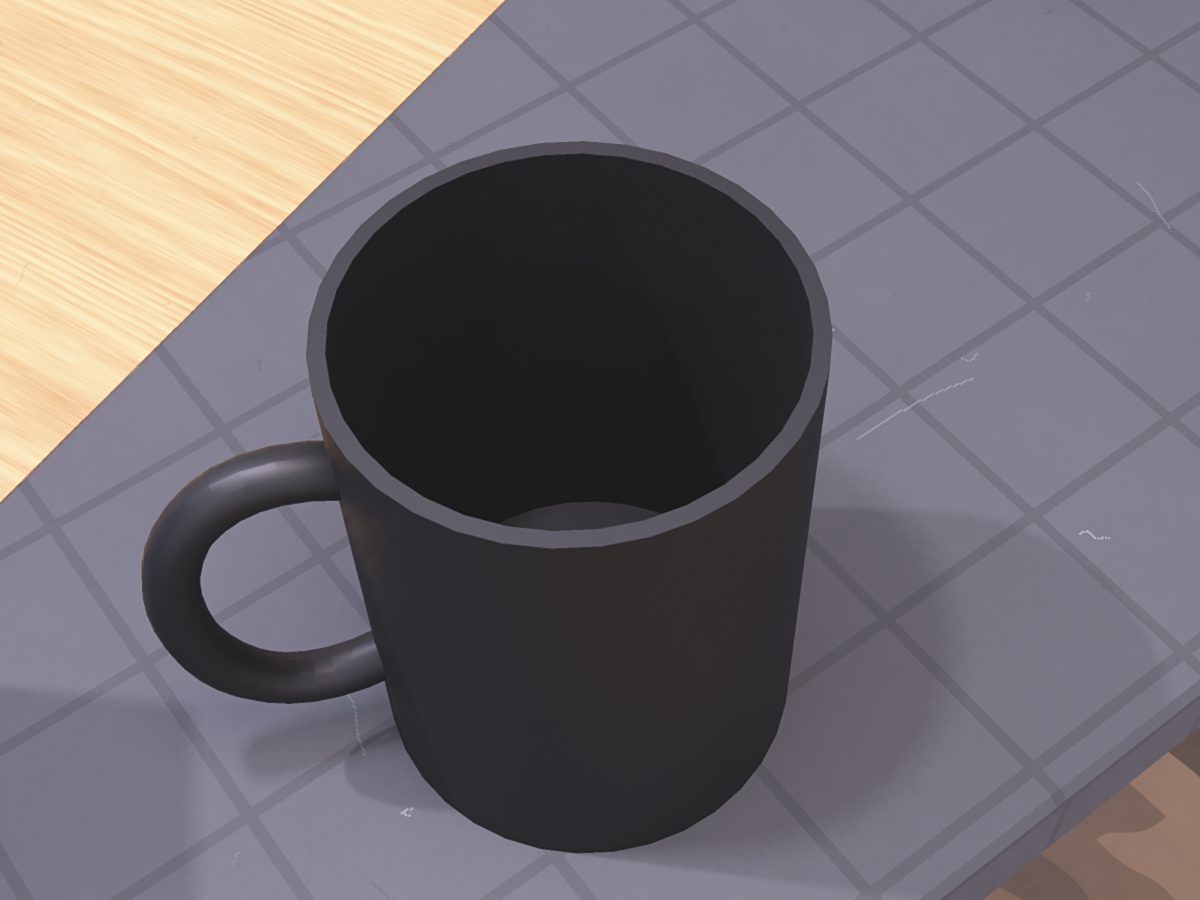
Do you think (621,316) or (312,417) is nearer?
(621,316)

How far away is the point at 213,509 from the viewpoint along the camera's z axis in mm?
284

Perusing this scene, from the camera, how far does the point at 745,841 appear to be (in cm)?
34.6

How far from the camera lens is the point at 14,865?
13.64 inches

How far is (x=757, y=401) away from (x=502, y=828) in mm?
97

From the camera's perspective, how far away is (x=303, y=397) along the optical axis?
1.354ft

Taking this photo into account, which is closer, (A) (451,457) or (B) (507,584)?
(B) (507,584)

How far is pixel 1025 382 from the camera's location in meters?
0.410

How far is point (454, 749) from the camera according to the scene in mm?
325

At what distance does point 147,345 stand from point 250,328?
0.024 meters

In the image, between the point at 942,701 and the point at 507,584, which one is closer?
the point at 507,584

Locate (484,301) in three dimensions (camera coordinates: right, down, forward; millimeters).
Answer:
(-21, -27, 328)

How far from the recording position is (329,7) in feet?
1.615

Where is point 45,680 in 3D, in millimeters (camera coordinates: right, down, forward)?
(-116, 48, 370)

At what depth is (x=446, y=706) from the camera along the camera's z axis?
0.311m

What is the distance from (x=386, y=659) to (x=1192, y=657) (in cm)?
16.7

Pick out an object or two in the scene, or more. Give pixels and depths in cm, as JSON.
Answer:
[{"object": "mug", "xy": [548, 413], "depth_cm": 36.1}]

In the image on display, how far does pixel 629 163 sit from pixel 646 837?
130 mm
